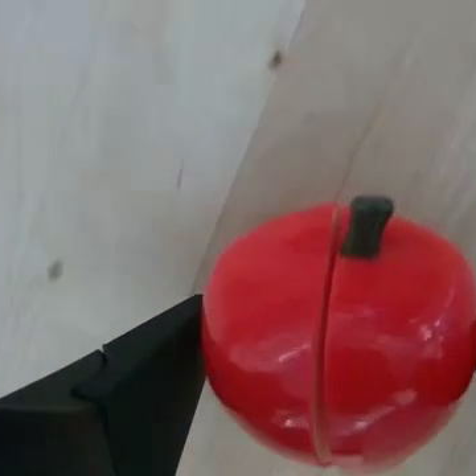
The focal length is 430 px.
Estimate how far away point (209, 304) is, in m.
0.087
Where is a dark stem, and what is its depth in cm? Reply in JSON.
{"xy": [369, 226], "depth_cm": 8.2}
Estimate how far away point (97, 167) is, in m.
0.113
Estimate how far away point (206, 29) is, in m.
0.107
